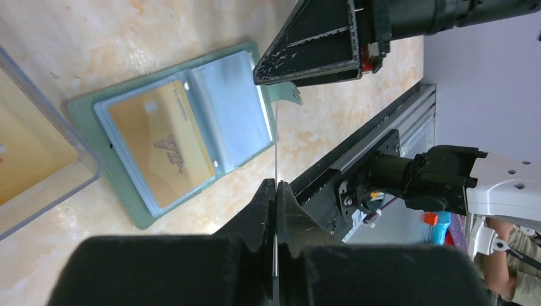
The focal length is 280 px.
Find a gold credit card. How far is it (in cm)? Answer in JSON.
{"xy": [152, 117], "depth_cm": 20.5}
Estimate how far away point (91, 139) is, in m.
0.18
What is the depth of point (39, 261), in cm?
17.2
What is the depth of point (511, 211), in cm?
30.8
